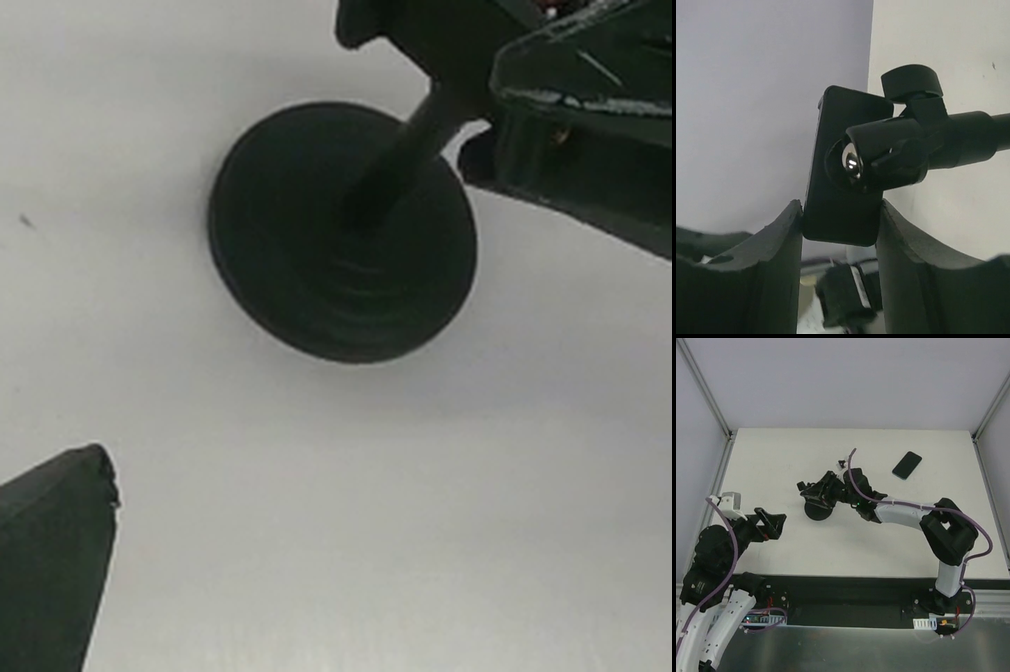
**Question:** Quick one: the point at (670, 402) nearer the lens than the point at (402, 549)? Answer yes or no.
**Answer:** no

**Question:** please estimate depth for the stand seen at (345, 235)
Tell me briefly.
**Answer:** Somewhere near 436 millimeters.

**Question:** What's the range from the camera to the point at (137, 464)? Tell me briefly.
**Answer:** That's 392 millimeters.

